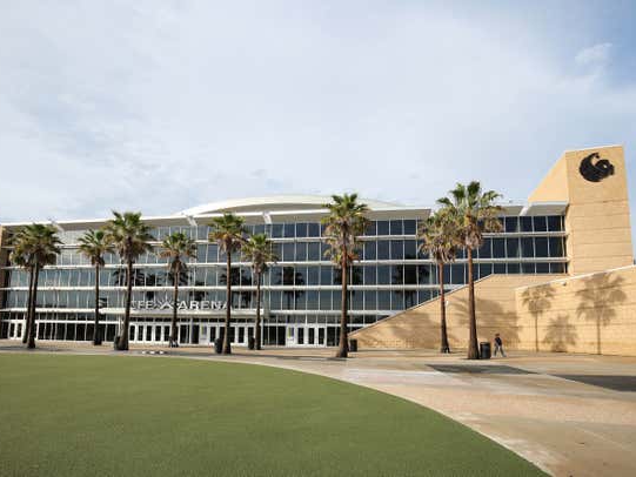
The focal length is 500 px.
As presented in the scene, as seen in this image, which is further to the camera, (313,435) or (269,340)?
(269,340)

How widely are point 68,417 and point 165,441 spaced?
3292 millimetres

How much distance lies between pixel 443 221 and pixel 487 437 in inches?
1247

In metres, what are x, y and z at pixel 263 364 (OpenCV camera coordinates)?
(-2.96, 6.88, 27.01)

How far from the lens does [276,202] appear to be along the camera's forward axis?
221 ft

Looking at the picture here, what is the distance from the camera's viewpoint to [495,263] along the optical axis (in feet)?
179

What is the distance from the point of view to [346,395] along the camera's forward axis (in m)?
15.2

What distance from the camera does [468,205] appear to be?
35.6 metres

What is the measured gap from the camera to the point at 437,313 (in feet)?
155

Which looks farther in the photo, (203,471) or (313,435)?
(313,435)

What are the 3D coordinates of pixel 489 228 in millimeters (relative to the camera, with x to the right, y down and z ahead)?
(12181, -705, 35711)

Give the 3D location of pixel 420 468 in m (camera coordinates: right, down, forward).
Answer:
(1.51, 3.40, 7.41)

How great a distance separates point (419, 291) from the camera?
54.7 meters

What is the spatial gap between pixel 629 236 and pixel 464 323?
60.7ft

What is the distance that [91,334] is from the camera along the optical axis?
201 feet

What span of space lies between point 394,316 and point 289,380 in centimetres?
2974

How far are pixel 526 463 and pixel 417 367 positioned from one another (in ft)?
62.7

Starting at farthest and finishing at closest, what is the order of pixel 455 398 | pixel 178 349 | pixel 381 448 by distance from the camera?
pixel 178 349 → pixel 455 398 → pixel 381 448

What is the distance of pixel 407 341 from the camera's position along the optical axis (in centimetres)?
4705

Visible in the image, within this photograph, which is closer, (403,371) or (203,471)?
(203,471)

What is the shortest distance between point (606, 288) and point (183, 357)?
95.6ft

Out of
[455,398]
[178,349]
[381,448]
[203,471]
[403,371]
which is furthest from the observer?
[178,349]

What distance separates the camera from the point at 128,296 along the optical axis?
4441cm
